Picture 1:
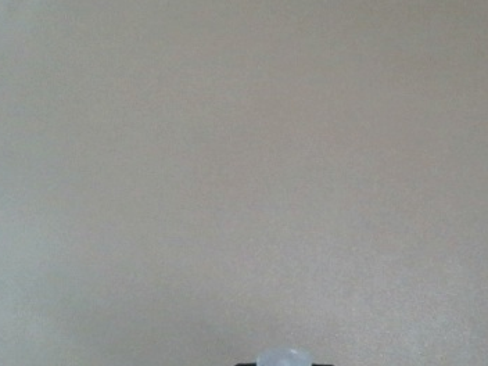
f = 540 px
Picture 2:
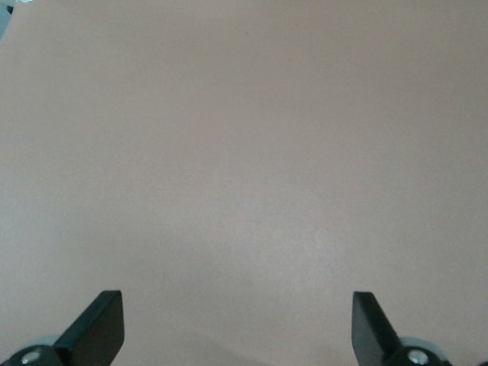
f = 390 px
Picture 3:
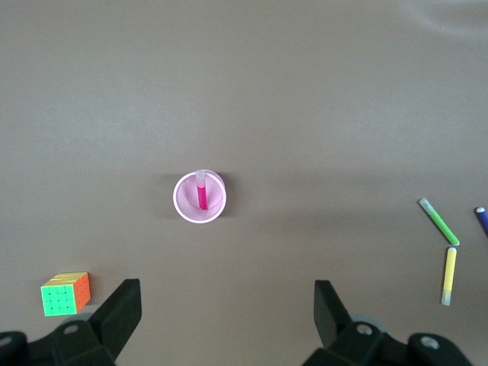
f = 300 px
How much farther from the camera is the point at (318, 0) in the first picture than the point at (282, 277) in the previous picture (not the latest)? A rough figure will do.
7 centimetres
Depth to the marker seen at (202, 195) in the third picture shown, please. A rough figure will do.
54 centimetres
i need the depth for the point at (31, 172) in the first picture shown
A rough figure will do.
51 centimetres
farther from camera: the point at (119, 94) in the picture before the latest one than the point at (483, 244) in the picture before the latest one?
yep
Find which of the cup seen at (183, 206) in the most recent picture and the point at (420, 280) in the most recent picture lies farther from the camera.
the point at (420, 280) in the most recent picture
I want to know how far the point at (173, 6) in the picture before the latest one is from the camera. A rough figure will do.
53 centimetres
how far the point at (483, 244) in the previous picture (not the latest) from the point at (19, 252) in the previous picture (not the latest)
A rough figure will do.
50 centimetres
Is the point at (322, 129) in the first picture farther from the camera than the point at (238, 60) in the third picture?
nope
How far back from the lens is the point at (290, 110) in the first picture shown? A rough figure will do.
39 centimetres
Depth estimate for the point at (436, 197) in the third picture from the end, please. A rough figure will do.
30 centimetres
